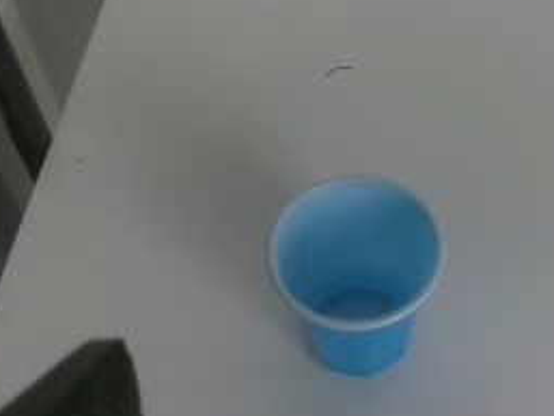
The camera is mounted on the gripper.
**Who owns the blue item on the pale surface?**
Can't tell from the photo

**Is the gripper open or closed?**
I can't tell, because only a blurry dark part that may be one finger is in view.

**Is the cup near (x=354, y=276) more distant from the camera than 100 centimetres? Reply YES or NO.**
NO

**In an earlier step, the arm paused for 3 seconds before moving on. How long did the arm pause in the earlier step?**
3 seconds

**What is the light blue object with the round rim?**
A cup

